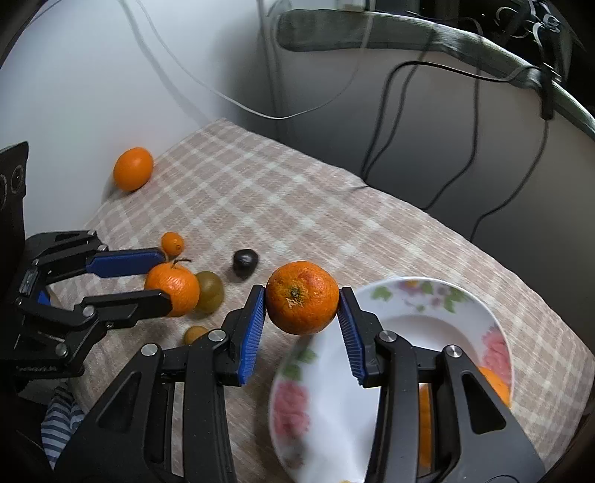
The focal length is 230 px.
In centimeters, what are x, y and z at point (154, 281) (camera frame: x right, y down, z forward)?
(-8.5, 2.8, 11.3)

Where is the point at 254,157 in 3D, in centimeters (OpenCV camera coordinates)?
(-6.1, -10.7, 30.0)

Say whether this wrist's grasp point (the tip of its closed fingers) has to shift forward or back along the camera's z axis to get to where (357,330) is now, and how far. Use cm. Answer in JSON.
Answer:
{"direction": "back", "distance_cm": 4.6}

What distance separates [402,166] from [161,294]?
0.377 metres

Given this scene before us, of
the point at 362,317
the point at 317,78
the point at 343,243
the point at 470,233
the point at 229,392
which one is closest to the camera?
the point at 362,317

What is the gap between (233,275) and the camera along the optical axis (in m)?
0.200

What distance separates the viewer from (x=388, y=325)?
0.147 metres

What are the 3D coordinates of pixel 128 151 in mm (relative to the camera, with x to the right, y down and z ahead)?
(-270, -131, 270)

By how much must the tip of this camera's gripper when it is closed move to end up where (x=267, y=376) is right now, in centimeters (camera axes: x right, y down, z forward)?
(-2.5, 7.0, 1.8)

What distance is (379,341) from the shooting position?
0.247ft

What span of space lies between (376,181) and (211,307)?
359 mm

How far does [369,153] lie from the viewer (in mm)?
382

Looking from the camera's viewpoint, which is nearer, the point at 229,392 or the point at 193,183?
the point at 229,392

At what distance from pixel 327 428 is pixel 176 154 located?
0.421 meters

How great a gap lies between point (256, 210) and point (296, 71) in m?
0.318

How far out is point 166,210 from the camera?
25.7cm

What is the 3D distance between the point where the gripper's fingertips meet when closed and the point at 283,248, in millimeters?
88

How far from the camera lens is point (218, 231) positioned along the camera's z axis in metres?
0.231

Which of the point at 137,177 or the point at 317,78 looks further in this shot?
the point at 317,78

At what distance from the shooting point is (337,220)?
22.6cm

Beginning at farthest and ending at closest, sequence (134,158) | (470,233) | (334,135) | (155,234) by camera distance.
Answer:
(334,135), (470,233), (134,158), (155,234)

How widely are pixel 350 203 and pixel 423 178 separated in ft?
0.608

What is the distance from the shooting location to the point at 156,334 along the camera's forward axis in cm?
16.6

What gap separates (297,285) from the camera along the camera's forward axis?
0.105m

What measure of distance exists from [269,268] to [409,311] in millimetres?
122

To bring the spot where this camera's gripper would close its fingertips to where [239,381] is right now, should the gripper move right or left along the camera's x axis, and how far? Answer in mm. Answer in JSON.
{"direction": "left", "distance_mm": 22}
